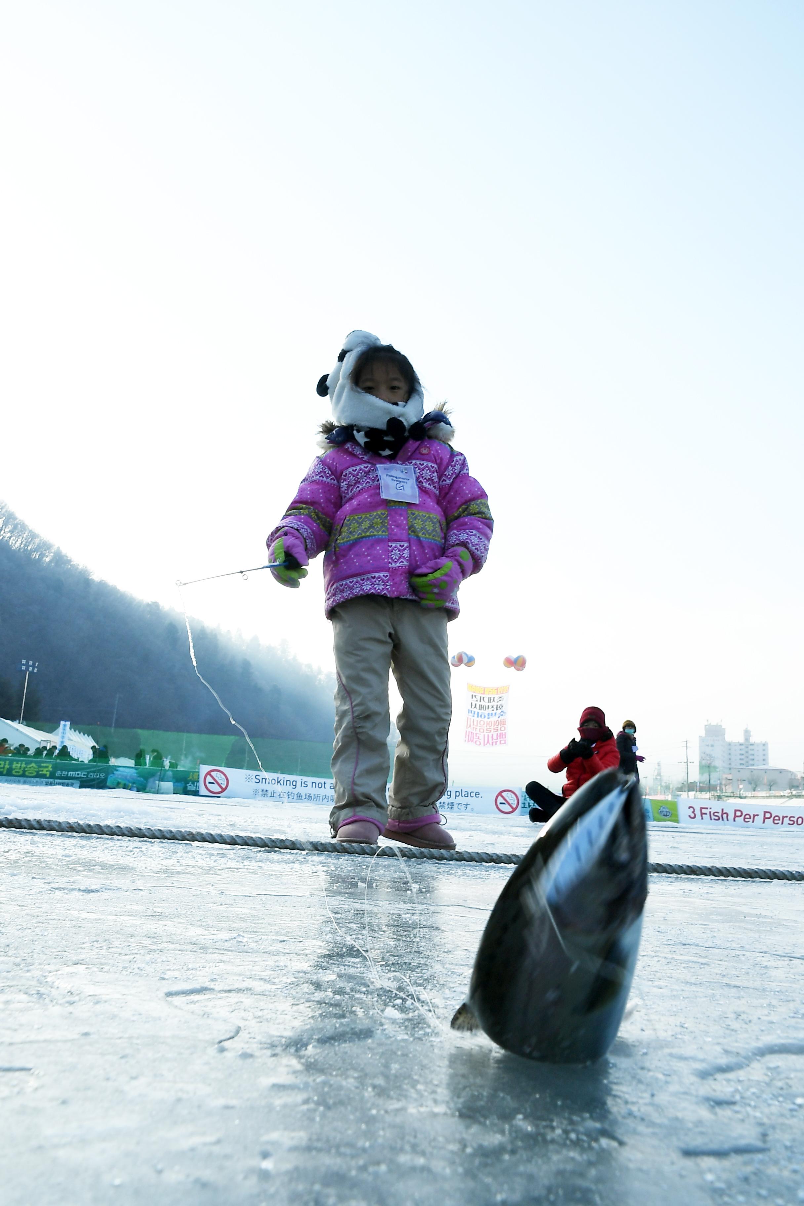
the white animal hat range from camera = 2.54 metres
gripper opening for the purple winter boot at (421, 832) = 0.07 metres
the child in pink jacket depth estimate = 2.32 metres
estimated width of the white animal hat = 0.23 metres
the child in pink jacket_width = 0.44 metres
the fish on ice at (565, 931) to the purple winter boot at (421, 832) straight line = 1.47 metres
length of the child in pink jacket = 1.12 metres
